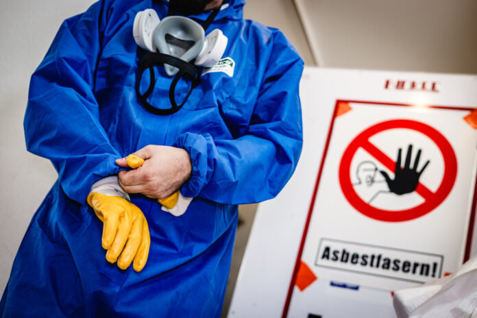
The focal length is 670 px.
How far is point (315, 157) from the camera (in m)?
2.049
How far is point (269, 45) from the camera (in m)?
1.482
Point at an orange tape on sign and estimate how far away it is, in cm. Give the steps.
Location: (304, 276)
Edges: (302, 290), (306, 264)
Span in pixels = √((306 - 302)² + (290 - 264)²) = 26 px
Actual span ≈ 7.5 cm
Distance from the camera = focal length × actual span / span in pixels = 670 × 7.5 / 26 = 193.3 cm
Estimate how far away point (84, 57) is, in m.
1.357
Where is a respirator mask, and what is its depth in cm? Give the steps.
Location: (175, 51)
Edges: (141, 101), (218, 8)
Span in pixels = √((218 - 141)² + (101 - 8)²) = 121 px
Actual span ≈ 24.4 cm
Distance from the camera = focal length × actual span / span in pixels = 670 × 24.4 / 121 = 135.1 cm
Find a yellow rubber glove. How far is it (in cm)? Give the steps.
Location: (120, 226)
Edges: (100, 180), (140, 270)
Span in pixels = √((140 - 100)² + (270 - 180)²) = 98 px
Actual span ≈ 17.4 cm
Distance from the camera = focal length × actual span / span in pixels = 670 × 17.4 / 98 = 119.0 cm
